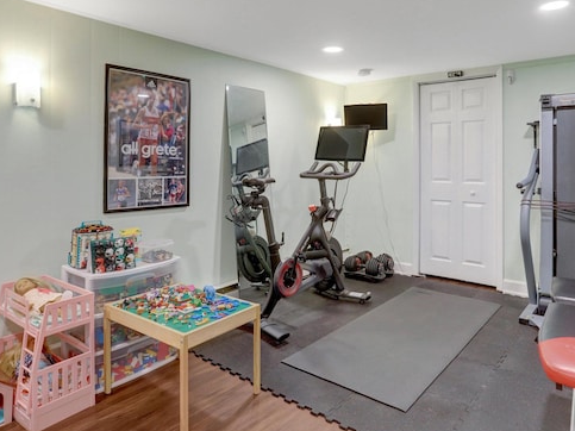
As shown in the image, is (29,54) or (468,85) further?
(468,85)

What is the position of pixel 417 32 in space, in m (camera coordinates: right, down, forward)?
(1.04, -1.46, 3.32)

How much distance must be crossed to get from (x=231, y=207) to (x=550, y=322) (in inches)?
114

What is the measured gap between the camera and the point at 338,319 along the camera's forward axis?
3673 millimetres

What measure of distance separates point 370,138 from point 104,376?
4052 mm

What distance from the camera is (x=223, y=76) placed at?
4.03m

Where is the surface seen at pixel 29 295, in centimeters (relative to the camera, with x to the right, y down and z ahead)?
(-148, 46, 246)

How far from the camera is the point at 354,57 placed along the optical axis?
13.5ft

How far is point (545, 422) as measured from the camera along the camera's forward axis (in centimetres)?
219

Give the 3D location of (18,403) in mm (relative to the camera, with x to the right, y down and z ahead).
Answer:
(-1413, 985, 2271)

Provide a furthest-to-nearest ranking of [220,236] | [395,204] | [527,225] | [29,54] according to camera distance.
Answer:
[395,204] > [220,236] > [527,225] > [29,54]

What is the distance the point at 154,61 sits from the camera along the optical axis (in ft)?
11.3

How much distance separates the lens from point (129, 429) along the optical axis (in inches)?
86.9

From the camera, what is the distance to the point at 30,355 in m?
2.29

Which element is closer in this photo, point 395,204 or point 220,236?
point 220,236

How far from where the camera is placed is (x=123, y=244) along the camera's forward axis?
2749mm

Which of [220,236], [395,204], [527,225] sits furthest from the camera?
[395,204]

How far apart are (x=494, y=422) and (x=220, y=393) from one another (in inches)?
59.9

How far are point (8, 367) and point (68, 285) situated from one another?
1.77ft

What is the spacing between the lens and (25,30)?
2742 millimetres

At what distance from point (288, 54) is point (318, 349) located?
2711 mm

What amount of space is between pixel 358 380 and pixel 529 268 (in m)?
1.94

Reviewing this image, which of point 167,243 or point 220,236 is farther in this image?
point 220,236
